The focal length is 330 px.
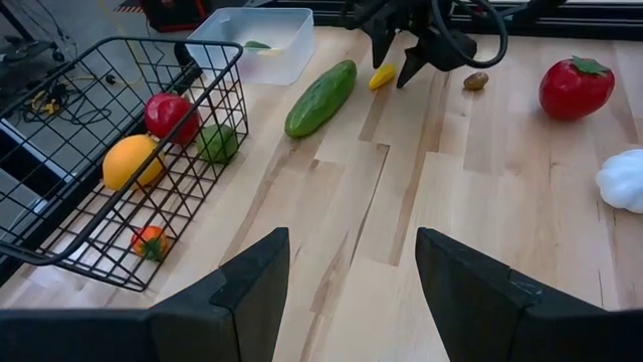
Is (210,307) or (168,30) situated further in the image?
(168,30)

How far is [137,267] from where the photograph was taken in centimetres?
34.6

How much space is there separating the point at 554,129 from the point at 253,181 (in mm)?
370

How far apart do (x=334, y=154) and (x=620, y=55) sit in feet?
1.42

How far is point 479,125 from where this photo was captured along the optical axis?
40.9cm

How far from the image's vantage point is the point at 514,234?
0.31 metres

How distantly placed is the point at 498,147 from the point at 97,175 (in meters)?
0.52

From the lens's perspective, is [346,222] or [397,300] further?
[346,222]

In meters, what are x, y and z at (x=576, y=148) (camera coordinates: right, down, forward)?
(0.287, -0.041, 0.367)

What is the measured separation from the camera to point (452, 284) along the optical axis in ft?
0.27

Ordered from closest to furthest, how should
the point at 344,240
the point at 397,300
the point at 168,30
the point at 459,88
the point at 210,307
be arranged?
1. the point at 210,307
2. the point at 397,300
3. the point at 344,240
4. the point at 459,88
5. the point at 168,30

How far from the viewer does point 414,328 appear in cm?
27.6

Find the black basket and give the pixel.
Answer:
(122,172)

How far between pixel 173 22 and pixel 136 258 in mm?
2973

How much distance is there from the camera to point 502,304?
0.06m

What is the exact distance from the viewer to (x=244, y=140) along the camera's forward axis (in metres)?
0.45

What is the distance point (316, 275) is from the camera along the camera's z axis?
317 millimetres

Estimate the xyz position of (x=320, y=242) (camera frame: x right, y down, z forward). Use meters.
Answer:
(-0.003, 0.061, 0.338)
